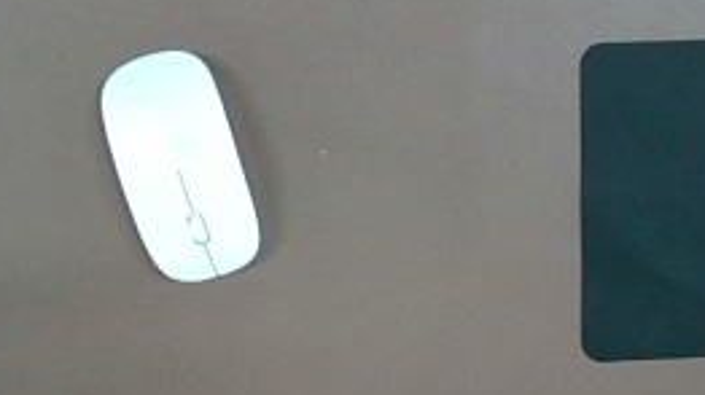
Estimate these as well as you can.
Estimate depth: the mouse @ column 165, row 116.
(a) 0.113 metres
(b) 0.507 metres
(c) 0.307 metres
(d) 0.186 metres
(b) 0.507 metres
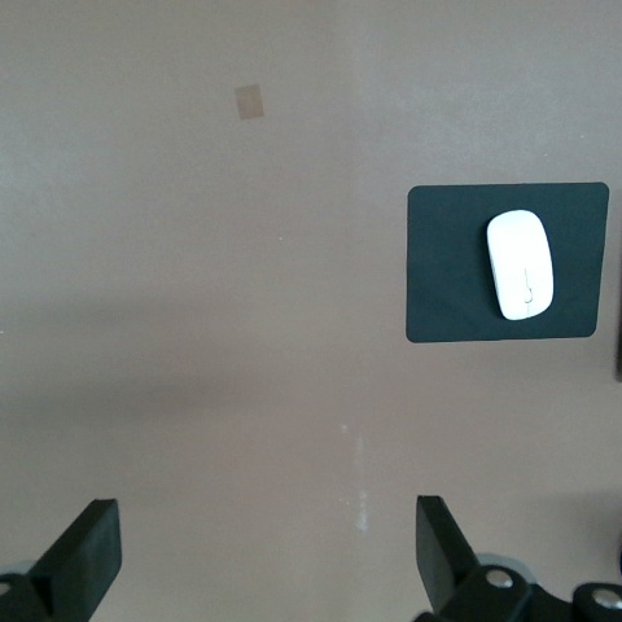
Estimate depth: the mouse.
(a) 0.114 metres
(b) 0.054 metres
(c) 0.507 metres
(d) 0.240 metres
(c) 0.507 metres
